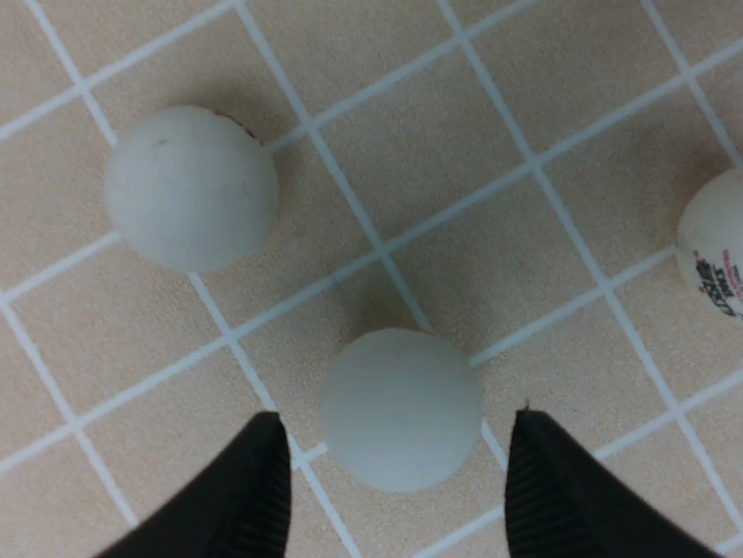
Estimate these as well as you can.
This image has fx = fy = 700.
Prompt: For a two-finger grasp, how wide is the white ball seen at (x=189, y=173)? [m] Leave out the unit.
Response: 0.038

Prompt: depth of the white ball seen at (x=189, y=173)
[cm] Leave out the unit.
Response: 15.5

